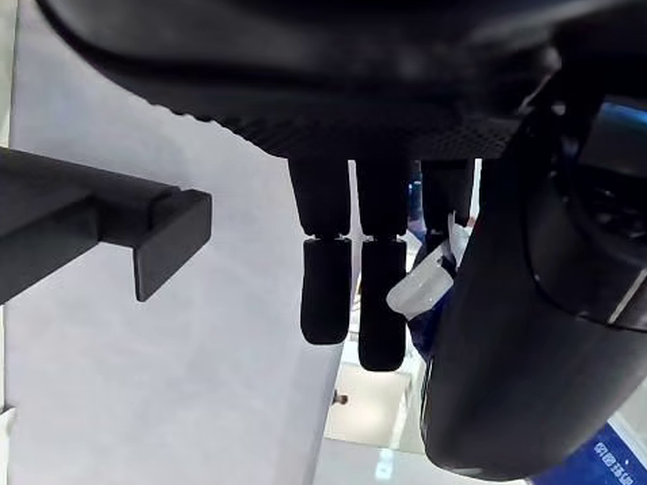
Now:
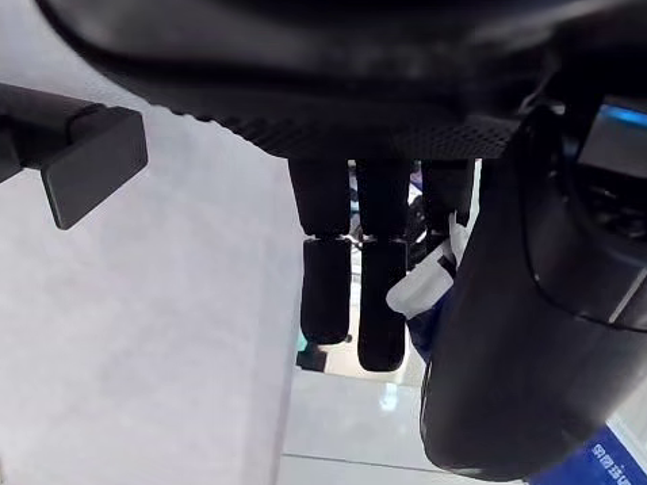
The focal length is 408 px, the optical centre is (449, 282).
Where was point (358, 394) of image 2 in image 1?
[382, 460]
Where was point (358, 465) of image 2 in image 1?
out of view
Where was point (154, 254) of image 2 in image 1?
[199, 320]
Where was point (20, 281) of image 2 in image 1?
[65, 347]
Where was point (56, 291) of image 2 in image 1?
[98, 357]
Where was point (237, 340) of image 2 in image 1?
[268, 405]
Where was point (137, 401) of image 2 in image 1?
[161, 469]
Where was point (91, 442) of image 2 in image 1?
out of view
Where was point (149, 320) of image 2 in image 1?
[185, 385]
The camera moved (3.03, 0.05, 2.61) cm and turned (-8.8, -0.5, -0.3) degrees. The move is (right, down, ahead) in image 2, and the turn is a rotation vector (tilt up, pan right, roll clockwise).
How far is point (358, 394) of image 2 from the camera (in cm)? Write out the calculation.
Same point in image 1: (382, 460)
Lens distortion: small
With the camera's turn undone = (382, 460) rotated by (8.8, 0.5, 0.3) degrees = (388, 389)
Disparity in x = 388 - 358 = 30 px
Pixels from centre = 388 - 449 = -61 px
Depth = (focal length * move right - pixels from centre * move ahead) / disparity = (408 * 3.03 - (-61) * 2.61) / 30 = (1236.24 - (-159.21)) / 30 = 1395.45 / 30 = 46.5 cm
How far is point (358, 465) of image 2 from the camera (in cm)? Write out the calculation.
Same point in image 1: out of view, so can't triangulate
Depth by eye ≈ 50.4 cm
